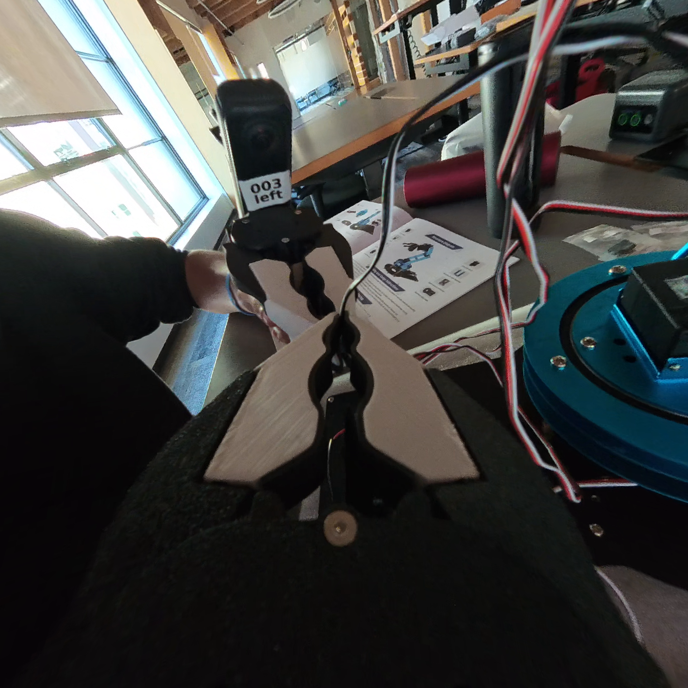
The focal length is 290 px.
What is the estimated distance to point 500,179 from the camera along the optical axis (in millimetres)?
98

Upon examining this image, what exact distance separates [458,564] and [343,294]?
15.6cm

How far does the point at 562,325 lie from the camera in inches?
5.84

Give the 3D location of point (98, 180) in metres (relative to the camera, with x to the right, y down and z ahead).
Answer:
(-2.117, -1.410, 2.484)

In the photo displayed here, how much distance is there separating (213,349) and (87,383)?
1714 millimetres

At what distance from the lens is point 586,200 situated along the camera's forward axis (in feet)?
1.107

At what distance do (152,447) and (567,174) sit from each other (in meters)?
0.621

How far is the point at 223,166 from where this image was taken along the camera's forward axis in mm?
4118

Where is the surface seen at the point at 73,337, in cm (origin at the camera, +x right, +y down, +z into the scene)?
(-27.5, -0.7, 29.3)

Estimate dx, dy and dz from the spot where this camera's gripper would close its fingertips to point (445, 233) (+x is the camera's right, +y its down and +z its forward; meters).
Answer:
(0.143, -0.140, 0.252)

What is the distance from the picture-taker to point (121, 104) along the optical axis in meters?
3.240

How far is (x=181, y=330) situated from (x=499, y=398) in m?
2.525

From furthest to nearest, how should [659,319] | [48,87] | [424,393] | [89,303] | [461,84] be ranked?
[48,87] > [89,303] > [461,84] > [659,319] > [424,393]

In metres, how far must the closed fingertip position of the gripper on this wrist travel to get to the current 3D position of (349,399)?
0.122

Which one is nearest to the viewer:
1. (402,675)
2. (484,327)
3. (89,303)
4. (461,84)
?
(402,675)

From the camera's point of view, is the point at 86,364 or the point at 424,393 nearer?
the point at 424,393

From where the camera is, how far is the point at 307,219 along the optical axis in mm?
235

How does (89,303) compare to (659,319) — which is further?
(89,303)

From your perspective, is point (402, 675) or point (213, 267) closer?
point (402, 675)

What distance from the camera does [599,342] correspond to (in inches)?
5.24

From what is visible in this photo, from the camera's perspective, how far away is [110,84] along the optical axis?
3.149 m

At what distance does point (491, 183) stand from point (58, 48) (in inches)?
144.73

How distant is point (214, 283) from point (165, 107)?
4.795 metres

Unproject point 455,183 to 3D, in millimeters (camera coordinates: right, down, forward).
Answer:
(165, -237, 426)

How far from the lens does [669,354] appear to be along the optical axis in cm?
10.6

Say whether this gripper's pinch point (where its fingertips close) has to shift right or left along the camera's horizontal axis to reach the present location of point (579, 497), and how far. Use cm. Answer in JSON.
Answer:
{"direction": "right", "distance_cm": 11.7}

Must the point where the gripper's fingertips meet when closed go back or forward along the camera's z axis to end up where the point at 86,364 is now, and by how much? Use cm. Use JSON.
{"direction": "forward", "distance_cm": 14.2}
